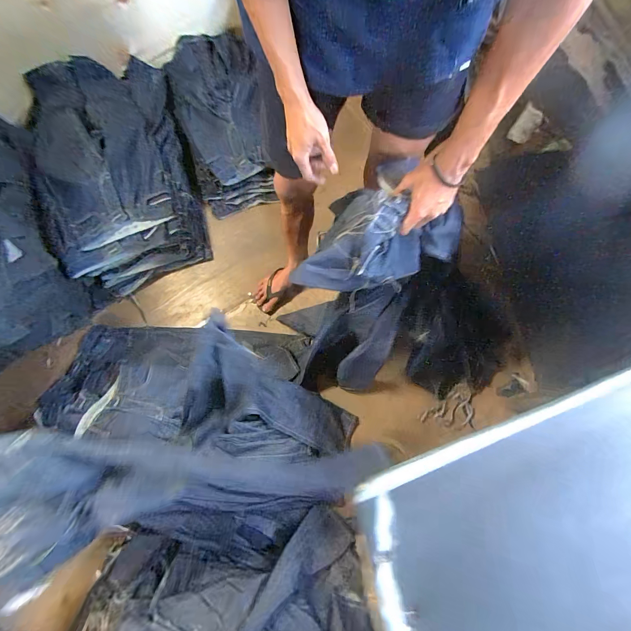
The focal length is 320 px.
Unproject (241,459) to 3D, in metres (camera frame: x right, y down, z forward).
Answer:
(-0.215, 0.421, 0.938)

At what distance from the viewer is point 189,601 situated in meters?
0.797

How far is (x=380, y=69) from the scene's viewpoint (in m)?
0.463

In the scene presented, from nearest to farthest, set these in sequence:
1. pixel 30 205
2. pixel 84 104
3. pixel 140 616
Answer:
pixel 140 616, pixel 30 205, pixel 84 104

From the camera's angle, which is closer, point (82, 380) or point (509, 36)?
point (509, 36)

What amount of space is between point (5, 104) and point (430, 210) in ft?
4.895

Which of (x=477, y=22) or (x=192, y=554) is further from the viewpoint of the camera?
(x=192, y=554)

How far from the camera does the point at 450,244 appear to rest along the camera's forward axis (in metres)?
0.646

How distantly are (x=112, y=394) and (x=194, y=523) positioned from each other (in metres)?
0.421

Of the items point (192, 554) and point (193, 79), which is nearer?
point (192, 554)

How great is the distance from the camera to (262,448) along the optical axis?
0.963m

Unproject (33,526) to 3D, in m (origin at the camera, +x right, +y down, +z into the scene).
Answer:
(-0.493, 0.369, 0.561)

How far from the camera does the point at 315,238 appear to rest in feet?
3.998

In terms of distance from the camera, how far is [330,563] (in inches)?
36.36

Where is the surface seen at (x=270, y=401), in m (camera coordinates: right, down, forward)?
(-0.141, 0.268, 0.997)

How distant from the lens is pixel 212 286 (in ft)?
3.891

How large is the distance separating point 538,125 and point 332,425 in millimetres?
1342

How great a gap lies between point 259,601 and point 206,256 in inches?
42.10

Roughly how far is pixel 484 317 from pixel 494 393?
0.285 meters

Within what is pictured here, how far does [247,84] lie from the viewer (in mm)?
1154

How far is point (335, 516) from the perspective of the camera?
3.268 feet

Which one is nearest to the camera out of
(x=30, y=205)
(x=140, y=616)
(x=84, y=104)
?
(x=140, y=616)

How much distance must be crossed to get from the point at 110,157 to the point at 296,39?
911 mm
